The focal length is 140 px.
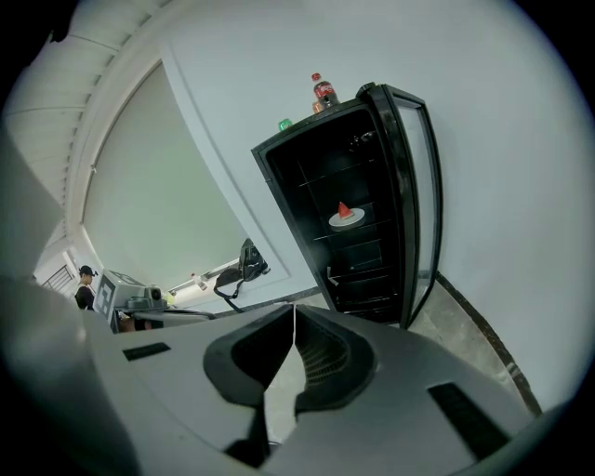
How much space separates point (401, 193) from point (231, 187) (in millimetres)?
839

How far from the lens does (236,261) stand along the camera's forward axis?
115.0 centimetres

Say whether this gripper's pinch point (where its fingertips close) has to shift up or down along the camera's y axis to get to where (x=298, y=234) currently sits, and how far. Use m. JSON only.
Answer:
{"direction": "up", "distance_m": 0.061}

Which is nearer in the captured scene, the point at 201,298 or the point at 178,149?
the point at 178,149

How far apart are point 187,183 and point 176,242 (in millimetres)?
618

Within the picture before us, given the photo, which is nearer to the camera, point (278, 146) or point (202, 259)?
point (278, 146)

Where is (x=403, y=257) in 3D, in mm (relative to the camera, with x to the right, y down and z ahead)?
(395, 74, 445)

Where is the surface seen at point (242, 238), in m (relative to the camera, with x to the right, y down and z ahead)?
(-0.408, 0.011, 1.024)

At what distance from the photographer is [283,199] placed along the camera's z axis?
454 millimetres

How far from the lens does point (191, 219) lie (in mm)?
976

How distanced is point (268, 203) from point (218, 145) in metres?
0.462

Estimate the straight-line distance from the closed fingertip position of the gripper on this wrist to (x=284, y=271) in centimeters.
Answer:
96.3

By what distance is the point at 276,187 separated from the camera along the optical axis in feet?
1.438

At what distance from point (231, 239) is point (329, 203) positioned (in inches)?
30.20

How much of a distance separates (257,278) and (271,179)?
88.4 cm

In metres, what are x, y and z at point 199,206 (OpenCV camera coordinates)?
(-0.724, -0.226, 0.921)

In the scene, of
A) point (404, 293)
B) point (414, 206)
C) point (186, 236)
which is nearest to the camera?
point (414, 206)

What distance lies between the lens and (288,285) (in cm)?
111.8

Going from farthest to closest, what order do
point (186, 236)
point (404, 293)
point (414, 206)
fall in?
point (186, 236) > point (404, 293) > point (414, 206)

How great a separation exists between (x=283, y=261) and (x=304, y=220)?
1.776ft

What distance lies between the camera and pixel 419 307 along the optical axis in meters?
0.608

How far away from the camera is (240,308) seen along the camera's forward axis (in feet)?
4.268

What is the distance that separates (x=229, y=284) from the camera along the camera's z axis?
112.6 cm

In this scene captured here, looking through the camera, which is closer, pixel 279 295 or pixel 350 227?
pixel 350 227

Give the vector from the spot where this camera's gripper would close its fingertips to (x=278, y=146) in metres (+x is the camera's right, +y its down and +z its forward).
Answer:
(-0.046, -0.325, 0.272)

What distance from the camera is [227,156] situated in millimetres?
709

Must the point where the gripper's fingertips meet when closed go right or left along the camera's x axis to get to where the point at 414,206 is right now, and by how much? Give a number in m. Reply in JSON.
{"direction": "right", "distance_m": 0.327}
